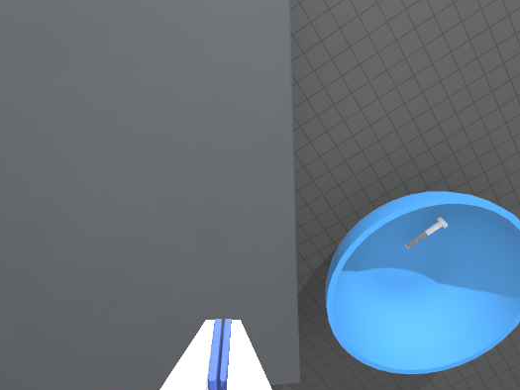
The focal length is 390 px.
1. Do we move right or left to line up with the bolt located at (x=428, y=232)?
right
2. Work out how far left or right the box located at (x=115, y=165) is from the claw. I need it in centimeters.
left 4.9
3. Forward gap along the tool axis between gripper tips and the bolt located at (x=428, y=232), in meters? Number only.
0.069
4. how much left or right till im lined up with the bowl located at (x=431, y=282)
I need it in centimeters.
right 11.1
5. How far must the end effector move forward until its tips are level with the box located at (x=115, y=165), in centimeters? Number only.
5.1
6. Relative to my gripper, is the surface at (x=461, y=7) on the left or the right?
right
